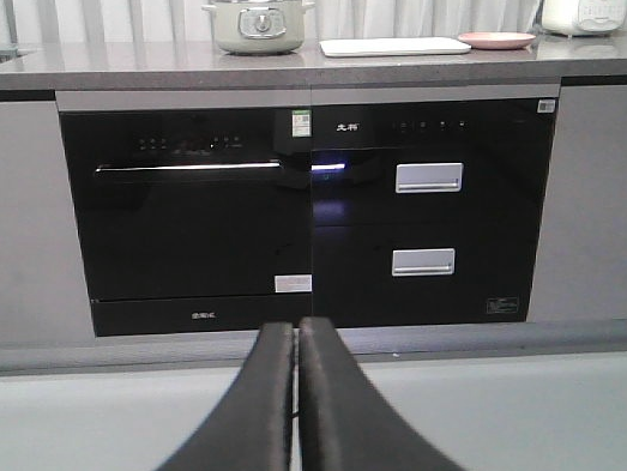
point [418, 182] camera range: 1.50 m
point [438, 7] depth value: 1.95 m
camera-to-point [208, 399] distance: 1.56 m
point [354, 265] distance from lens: 1.59 m
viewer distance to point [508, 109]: 1.44 m
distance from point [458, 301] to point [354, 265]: 0.32 m
